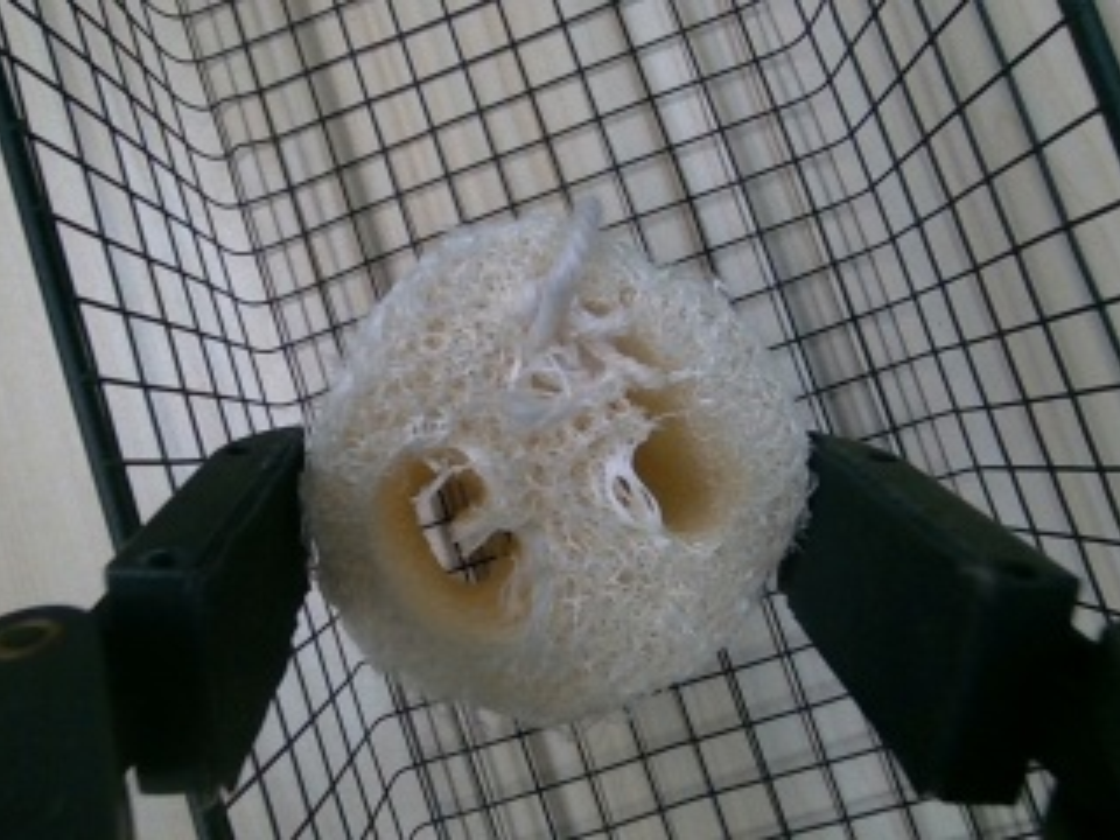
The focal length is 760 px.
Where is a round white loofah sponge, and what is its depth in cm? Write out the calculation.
Location: (558, 397)
Opposite edges: (423, 692), (670, 273)
Size in the image = √((670 - 423)² + (692 - 273)²) = 486 px
True size ≈ 5.4 cm
Depth = focal length · true size / size in the image = 760 · 5.4 / 486 = 8.4 cm
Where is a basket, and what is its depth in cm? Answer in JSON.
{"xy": [873, 155], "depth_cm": 17.3}
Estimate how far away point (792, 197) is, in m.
0.176
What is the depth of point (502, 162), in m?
0.185
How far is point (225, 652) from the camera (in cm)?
7.0
